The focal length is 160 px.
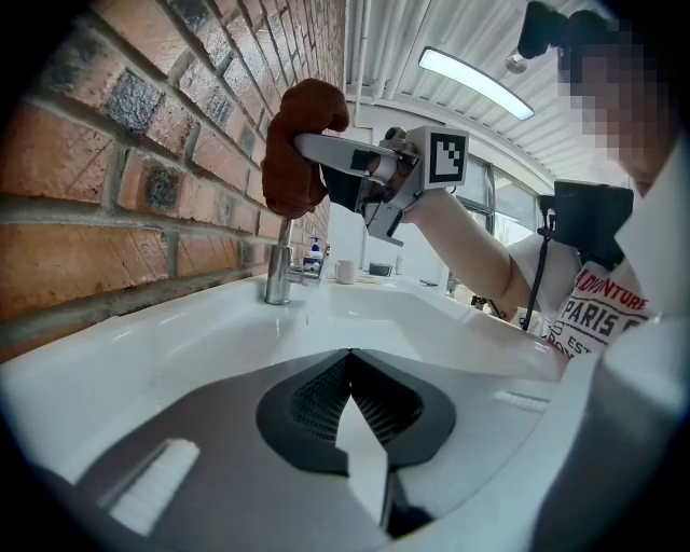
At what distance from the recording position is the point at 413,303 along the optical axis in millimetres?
501

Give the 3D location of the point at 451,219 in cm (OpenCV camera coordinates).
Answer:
(13.4, -7.0, 18.0)

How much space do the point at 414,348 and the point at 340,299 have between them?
26.9 cm

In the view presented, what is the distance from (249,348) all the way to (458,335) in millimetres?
397

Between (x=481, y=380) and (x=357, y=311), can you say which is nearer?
(x=481, y=380)

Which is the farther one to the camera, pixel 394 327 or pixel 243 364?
pixel 394 327

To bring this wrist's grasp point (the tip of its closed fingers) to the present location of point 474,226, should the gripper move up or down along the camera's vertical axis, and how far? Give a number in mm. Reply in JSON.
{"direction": "up", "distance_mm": 117}

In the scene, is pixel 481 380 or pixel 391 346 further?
pixel 391 346

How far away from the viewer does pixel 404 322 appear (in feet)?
1.628

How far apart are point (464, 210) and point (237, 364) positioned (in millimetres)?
306

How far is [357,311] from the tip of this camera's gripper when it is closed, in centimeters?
43.5

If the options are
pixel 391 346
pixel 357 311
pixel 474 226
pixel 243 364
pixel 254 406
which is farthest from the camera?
pixel 357 311

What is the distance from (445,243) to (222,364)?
28.6cm

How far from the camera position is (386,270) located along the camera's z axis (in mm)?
1041

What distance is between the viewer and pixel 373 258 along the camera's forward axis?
1.345 metres

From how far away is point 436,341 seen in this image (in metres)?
0.365

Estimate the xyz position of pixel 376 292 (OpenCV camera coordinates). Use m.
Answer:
(0.104, 0.062, 0.536)

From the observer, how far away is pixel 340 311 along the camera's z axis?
1.727 ft

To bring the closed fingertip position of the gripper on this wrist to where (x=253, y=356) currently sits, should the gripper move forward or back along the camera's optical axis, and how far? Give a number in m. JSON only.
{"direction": "forward", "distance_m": 0.029}

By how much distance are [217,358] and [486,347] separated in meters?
0.396

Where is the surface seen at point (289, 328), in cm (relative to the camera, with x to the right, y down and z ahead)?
(-7.5, 7.2, 20.5)

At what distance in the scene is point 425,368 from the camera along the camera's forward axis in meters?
0.060

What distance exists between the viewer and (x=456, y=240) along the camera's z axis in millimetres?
189

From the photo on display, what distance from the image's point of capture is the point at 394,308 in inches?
21.25

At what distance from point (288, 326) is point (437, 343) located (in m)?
0.356

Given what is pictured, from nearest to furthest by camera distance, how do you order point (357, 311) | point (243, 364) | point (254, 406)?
point (254, 406) → point (243, 364) → point (357, 311)

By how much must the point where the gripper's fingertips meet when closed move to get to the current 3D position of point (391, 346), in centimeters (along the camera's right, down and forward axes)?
(11.1, 13.4, 28.1)
